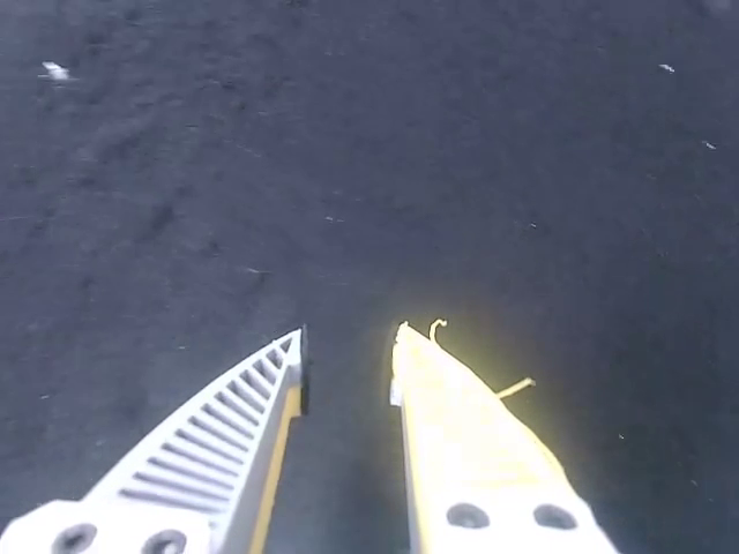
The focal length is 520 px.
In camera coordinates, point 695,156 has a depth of 20 centimetres.
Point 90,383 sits 16 centimetres from the camera.
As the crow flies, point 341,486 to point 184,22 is 19 centimetres.
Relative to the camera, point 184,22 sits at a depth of 22 centimetres.
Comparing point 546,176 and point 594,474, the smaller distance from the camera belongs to point 594,474.
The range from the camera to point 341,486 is 15 centimetres.
